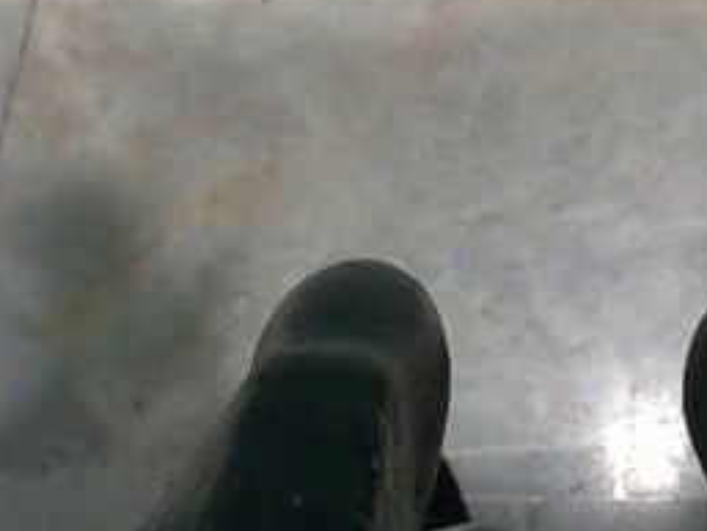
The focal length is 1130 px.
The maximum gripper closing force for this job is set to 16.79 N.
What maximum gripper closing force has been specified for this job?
The maximum gripper closing force is 16.79 N.
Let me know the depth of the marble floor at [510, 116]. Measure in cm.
66
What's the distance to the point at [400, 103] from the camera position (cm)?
66
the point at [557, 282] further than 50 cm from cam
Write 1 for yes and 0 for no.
1
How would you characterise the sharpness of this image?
Soft and somewhat blurry.
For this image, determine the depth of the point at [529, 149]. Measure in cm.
65
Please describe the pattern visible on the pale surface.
The surface has a mottled, cloudy grey pattern with faint brownish and yellowish patches.
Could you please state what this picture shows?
The picture shows a dark, rounded-ended object extending up from the bottom edge over a shiny, mottled grey surface, with part of another dark object at the right edge.
